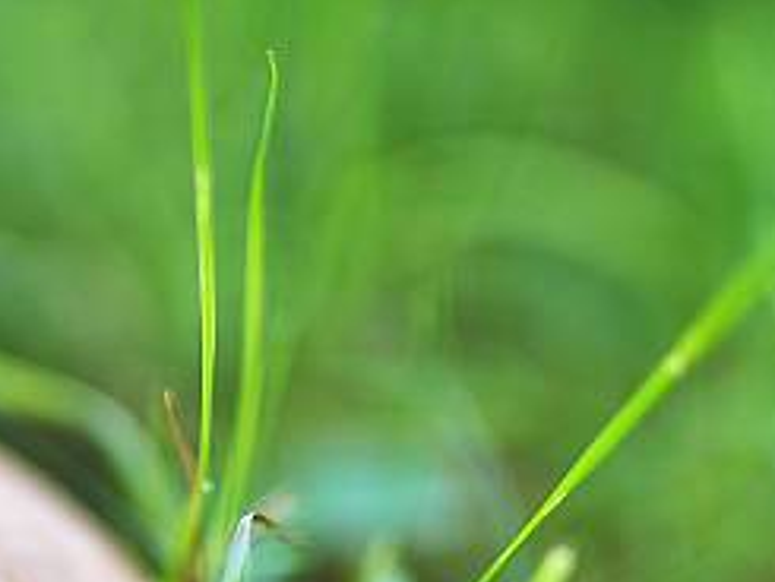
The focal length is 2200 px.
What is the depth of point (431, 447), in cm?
25.6
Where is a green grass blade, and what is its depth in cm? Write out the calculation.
Location: (254, 311)
Endpoints: (229, 520), (267, 52)
Size in the image = sqrt((267 - 229)^2 + (520 - 52)^2) = 470 px
True size: about 4.0 cm
Distance from the camera = focal length * true size / size in the image = 2200 * 4.0 / 470 = 18.7 cm
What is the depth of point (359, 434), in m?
0.259
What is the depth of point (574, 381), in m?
0.274
